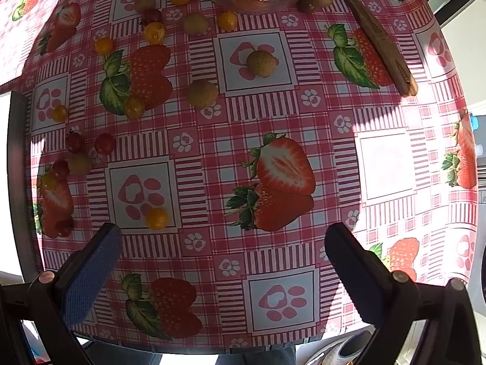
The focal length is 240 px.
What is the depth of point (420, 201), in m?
0.198
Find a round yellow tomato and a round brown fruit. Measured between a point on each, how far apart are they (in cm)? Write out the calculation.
Round yellow tomato: pixel (155, 218), depth: about 20.6 cm
Round brown fruit: pixel (260, 62), depth: about 20.5 cm
Difference in the image plane: about 16.9 cm
Depth difference = 20.6 - 20.5 = 0.1 cm
Total distance = sqrt(difference in the image plane^2 + depth difference^2) = sqrt(16.9^2 + 0.1^2) = 16.9 cm
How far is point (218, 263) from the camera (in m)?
0.212
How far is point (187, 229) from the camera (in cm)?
21.6
